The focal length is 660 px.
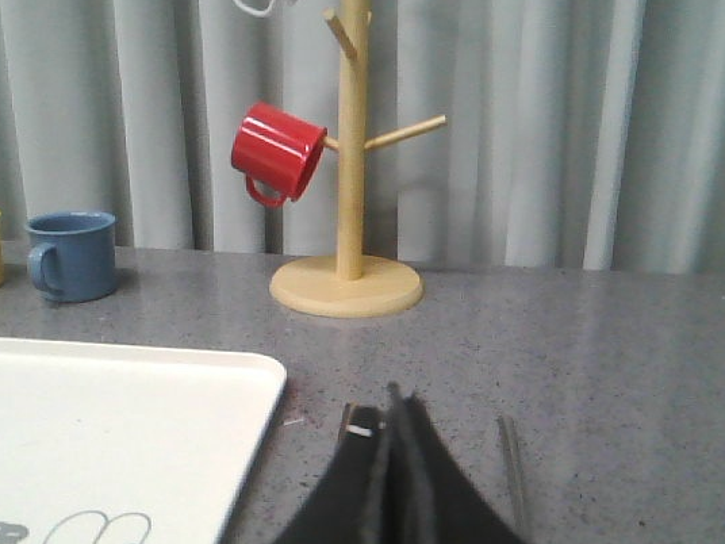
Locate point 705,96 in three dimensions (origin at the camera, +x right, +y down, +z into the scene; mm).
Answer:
(341, -174, 659)

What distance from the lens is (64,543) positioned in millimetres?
324

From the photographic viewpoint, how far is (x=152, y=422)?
1.389ft

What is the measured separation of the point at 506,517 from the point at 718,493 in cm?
12.5

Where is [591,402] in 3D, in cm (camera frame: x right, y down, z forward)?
(15.9, 9.0, 46.0)

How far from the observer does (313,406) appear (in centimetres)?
44.8

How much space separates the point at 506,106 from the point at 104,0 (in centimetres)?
43.2

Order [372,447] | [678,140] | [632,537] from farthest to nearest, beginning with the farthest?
[678,140] → [632,537] → [372,447]

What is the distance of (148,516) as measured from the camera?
0.342 meters

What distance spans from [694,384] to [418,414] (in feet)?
1.471

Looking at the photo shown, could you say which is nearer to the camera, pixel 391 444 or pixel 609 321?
pixel 391 444

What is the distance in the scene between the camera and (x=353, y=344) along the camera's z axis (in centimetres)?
54.0

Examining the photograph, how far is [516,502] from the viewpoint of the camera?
35.7cm

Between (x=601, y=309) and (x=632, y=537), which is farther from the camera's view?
(x=601, y=309)

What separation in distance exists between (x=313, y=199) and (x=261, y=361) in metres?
0.285

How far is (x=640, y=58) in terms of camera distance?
2.174 ft

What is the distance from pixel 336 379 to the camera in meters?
0.483

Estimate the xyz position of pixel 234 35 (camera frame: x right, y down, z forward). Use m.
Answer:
(-0.130, -0.240, 0.685)

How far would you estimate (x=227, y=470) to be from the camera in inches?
14.88

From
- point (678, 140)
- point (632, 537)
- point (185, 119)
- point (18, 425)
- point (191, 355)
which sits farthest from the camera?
point (185, 119)

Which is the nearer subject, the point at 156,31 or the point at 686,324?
the point at 686,324

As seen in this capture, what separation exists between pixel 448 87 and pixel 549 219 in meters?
0.176

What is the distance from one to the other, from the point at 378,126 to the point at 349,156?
0.365 ft
